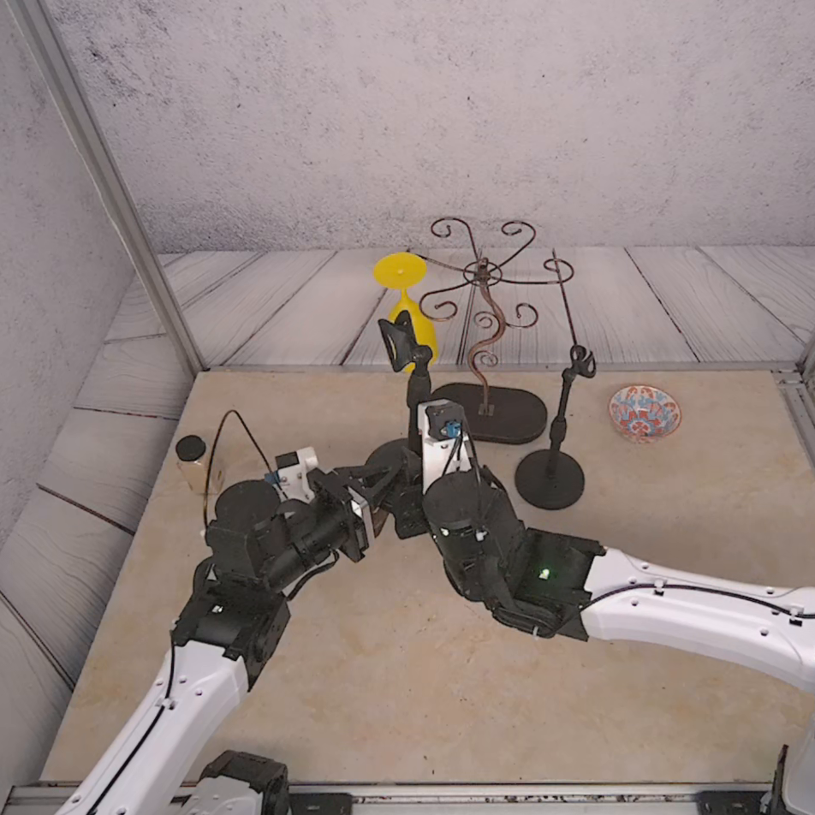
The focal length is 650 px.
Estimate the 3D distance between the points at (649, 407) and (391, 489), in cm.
65.5
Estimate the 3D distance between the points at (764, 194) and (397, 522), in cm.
79.1
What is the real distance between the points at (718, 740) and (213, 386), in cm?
101.5
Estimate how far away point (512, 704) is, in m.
0.840
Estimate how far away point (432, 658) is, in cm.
88.2
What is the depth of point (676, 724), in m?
0.824
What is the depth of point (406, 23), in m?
0.830
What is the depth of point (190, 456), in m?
0.989
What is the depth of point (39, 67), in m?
0.830
